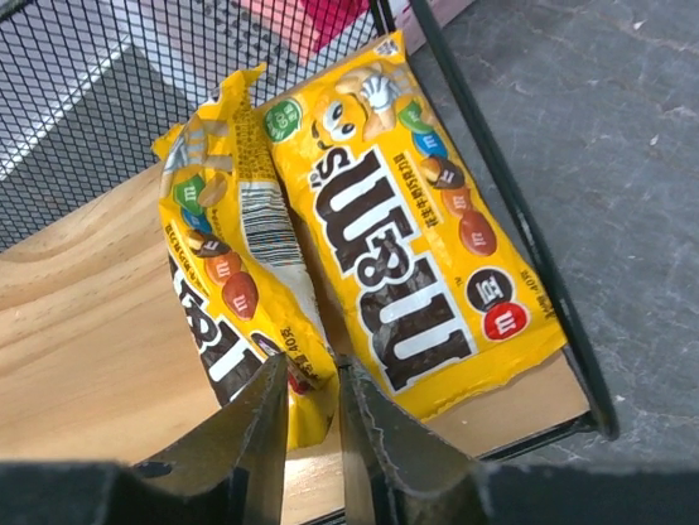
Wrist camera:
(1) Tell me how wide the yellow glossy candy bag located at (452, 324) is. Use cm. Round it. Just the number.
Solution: 5
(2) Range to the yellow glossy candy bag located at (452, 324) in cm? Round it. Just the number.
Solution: 15
